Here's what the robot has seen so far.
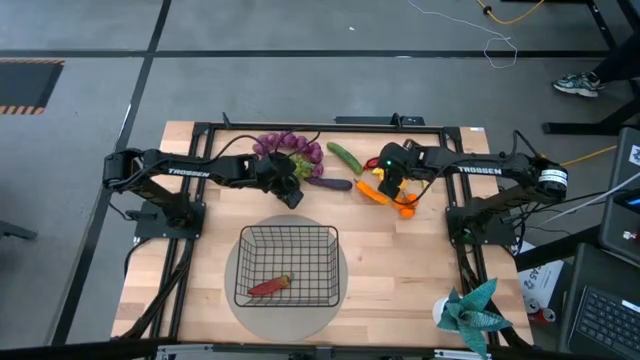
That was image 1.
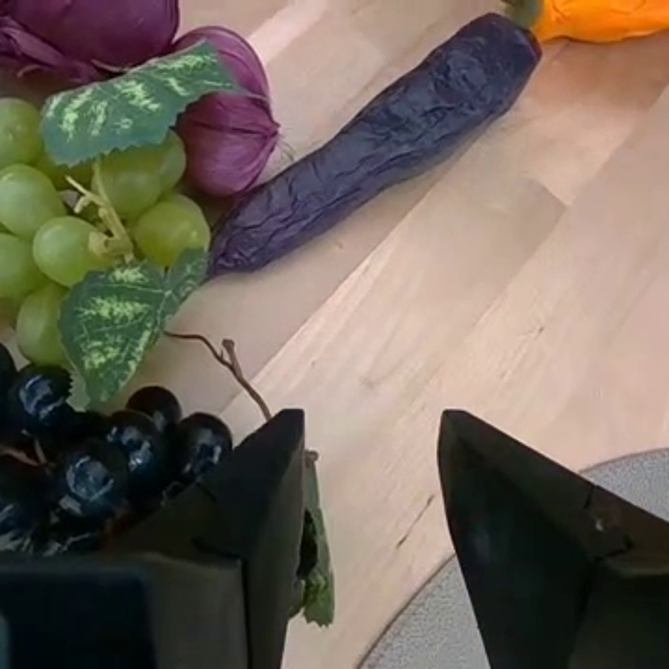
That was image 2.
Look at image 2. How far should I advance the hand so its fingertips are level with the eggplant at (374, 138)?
Around 14.6 cm.
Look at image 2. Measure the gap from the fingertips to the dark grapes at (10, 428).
Around 11.2 cm.
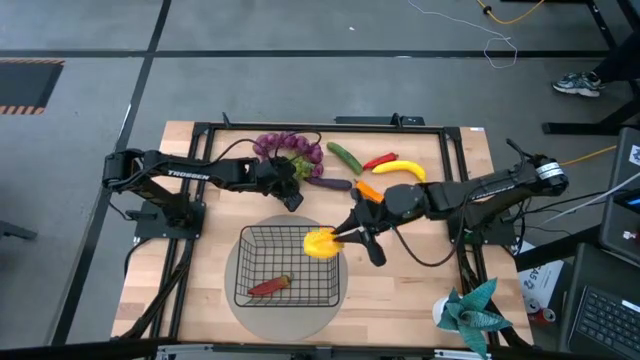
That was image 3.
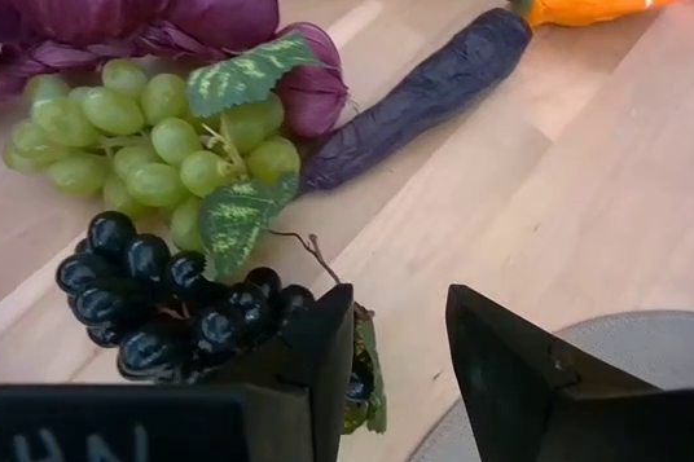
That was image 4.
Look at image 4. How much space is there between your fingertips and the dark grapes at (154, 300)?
Around 11.5 cm.
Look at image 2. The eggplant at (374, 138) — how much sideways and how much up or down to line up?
Right by 1.3 cm, then up by 4.9 cm.
